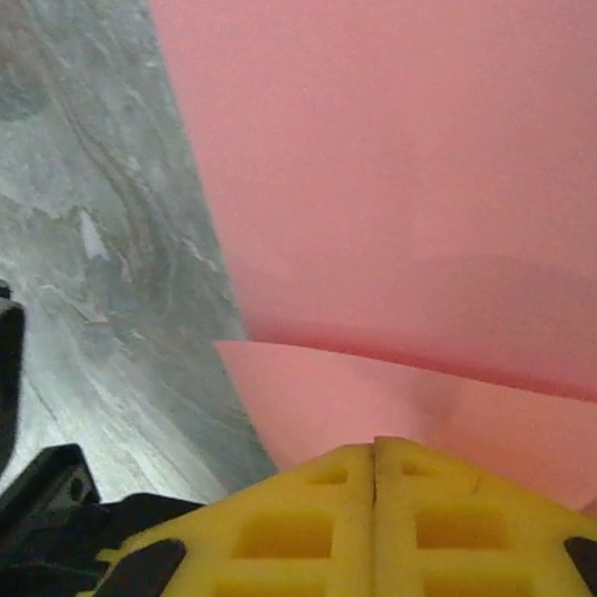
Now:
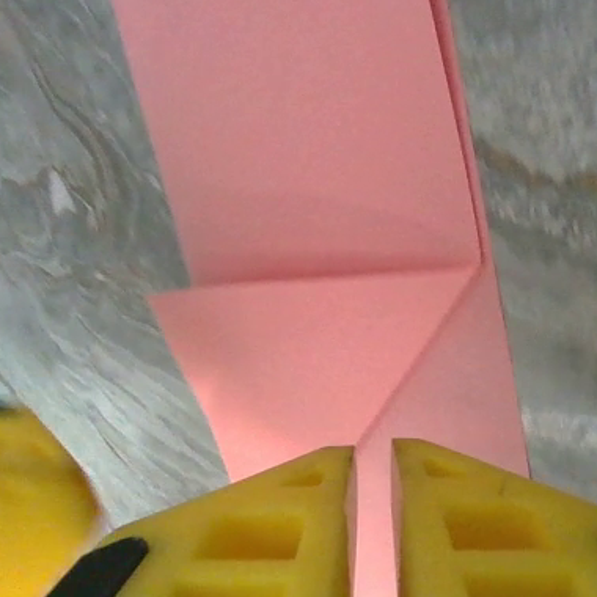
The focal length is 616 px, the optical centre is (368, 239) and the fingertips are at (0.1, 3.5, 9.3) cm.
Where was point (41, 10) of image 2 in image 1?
[65, 32]
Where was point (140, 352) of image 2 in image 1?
[181, 424]
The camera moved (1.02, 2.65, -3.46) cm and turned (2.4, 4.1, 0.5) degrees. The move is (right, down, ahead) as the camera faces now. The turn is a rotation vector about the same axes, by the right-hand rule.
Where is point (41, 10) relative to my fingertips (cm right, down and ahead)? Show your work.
In image 1: (65, 32)
Lens distortion: small
Corrected for the turn = (65, 32) rotated by (-2.4, -4.1, -0.5) degrees = (11, 56)
Parallax in y = 56 − 10 = 46 px
Pixels from centre = 56 − 239 = -183 px
Depth = (focal length × move down − pixels from centre × move ahead) ÷ parallax = (616 × 2.65 − (-183) × (-3.46)) ÷ 46 = (1632.4 − 633.18) ÷ 46 = 999.22 ÷ 46 = 21.7 cm
Right of the camera ≈ -11.7 cm
Down from the camera ≈ -8.2 cm
Offset = (right, down, depth) − fingertips = (-11.7, -8.2, 21.7) − (0.1, 3.5, 9.3) = (-11.8, -11.7, 12.4) cm
Between the fingers? no
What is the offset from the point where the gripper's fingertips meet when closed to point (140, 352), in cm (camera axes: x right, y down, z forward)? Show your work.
In image 1: (181, 424)
Lens distortion: small
Corrected for the turn = (181, 424) rotated by (-2.4, -4.1, -0.5) degrees = (131, 459)
Parallax in y = 459 − 352 = 107 px
Pixels from centre = 459 − 239 = 220 px
Depth = (focal length × move down − pixels from centre × move ahead) ÷ parallax = (616 × 2.65 − 220 × (-3.46)) ÷ 107 = (1632.4 − (-761.2)) ÷ 107 = 2393.6 ÷ 107 = 22.4 cm
Right of the camera = (x − centre x) × depth ÷ focal length = (140 − 368) × 22.4 ÷ 616 = -8.3 cm
Down from the camera = (y − centre y) × depth ÷ focal length = (352 − 239) × 22.4 ÷ 616 = 4.1 cm
Offset = (right, down, depth) − fingertips = (-8.3, 4.1, 22.4) − (0.1, 3.5, 9.3) = (-8.4, 0.6, 13.1) cm
Between the fingers? no
